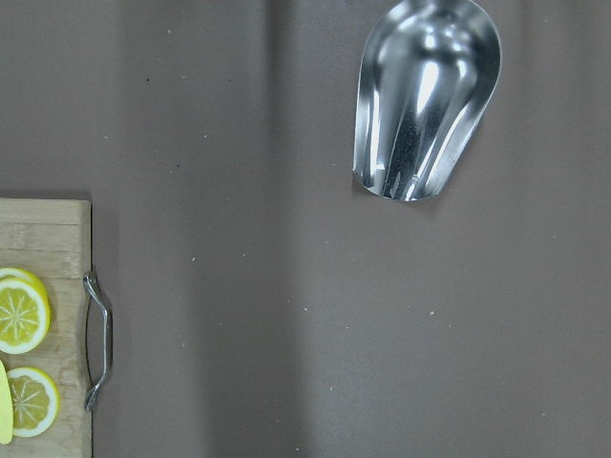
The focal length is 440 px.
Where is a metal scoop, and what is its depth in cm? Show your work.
Pixel: (431, 56)
Edges: (358, 90), (485, 106)
Apparent size = sqrt((485 - 358)^2 + (106 - 90)^2) = 128 px
Real size: about 9.2 cm
Depth = focal length * real size / apparent size = 440 * 9.2 / 128 = 31.6 cm
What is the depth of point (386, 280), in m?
0.36
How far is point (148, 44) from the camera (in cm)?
36.8
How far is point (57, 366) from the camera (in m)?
0.37
